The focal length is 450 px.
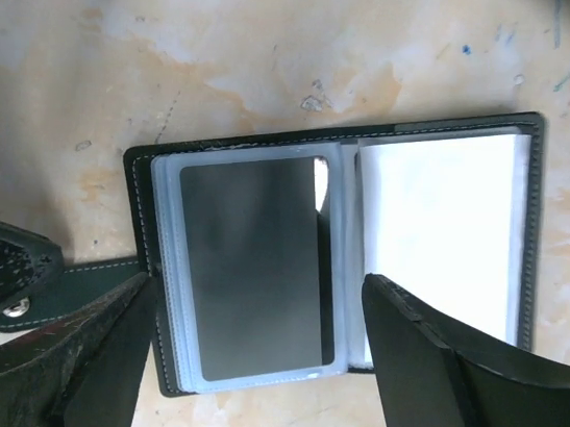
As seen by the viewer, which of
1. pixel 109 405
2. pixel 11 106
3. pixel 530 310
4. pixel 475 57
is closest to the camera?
pixel 109 405

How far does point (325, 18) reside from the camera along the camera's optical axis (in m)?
0.165

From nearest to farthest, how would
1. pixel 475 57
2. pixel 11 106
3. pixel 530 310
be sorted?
pixel 11 106 → pixel 475 57 → pixel 530 310

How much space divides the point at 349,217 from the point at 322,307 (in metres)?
0.038

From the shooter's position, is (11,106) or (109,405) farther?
(11,106)

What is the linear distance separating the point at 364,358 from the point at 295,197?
7.7 centimetres

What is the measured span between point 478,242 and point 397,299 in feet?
0.280

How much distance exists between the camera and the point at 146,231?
6.57 inches

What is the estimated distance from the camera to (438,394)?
87mm

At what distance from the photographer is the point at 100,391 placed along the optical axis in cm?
9.7

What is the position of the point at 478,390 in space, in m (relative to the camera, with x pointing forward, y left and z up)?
(0.071, -0.031, -0.028)

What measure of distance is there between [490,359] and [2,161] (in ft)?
0.545

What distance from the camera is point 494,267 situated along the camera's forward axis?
0.614 feet

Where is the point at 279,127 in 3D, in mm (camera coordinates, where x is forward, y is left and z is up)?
(171, 2, 33)

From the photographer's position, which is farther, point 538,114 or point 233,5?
point 538,114

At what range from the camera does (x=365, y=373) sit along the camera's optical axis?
19.7 cm

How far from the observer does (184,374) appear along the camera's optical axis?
0.179 metres

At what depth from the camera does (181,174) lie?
159 millimetres

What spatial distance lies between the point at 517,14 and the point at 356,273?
0.386ft

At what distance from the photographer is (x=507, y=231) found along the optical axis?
184 mm

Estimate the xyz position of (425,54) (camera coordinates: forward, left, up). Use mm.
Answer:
(174, -54, 61)

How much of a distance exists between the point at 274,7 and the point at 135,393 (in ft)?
0.444

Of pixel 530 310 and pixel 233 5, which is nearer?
pixel 233 5
